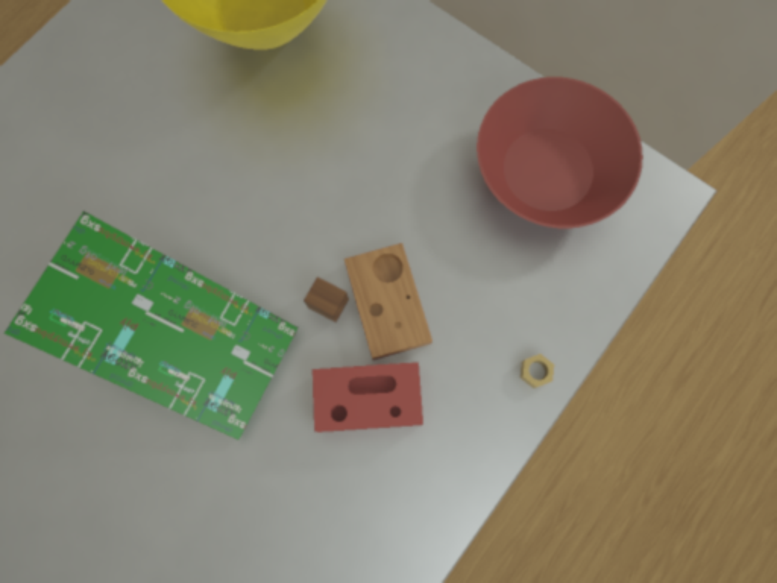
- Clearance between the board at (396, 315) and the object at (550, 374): 8.1 cm
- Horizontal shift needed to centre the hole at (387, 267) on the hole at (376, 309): 3.9 cm
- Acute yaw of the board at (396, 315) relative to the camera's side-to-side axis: 74°
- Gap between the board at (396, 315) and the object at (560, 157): 9.0 cm
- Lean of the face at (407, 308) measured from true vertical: 90°
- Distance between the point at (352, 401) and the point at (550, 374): 17.1 cm
